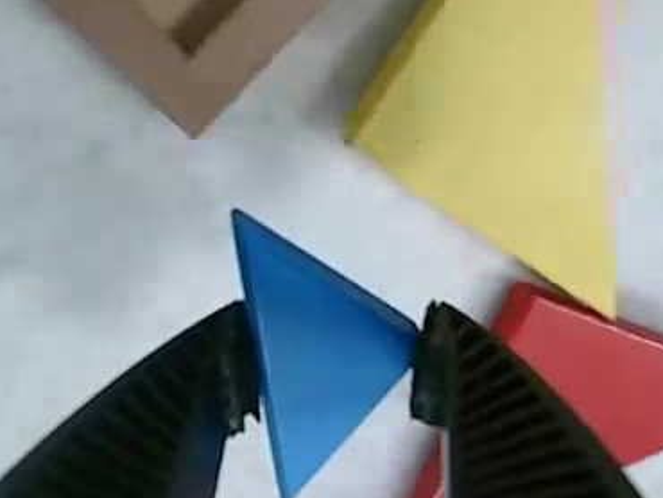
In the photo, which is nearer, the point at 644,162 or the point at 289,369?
the point at 289,369

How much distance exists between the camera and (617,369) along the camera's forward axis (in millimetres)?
166

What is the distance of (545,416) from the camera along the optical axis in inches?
3.93

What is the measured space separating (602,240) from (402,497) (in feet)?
0.23

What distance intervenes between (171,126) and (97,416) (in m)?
0.06

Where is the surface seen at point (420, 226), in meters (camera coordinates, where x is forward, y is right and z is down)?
(0.160, 0.018, -0.004)

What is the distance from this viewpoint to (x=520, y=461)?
9.3cm

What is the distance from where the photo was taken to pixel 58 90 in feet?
0.46

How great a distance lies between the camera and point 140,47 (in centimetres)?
13.0

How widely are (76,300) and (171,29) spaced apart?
0.05m

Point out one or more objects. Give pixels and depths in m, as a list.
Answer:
- blue triangle (316, 355): 0.117 m
- red triangle (610, 394): 0.169 m
- yellow triangle (515, 119): 0.147 m

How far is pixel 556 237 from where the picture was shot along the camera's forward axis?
15.7cm

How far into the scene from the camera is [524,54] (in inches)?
5.64

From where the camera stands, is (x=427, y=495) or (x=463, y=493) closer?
(x=463, y=493)

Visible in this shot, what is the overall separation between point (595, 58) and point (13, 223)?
109 millimetres

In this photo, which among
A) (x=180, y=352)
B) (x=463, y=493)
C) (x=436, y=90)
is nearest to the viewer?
(x=463, y=493)

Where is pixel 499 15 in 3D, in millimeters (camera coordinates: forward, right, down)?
(140, 29, -41)

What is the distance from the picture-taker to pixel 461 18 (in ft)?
0.46
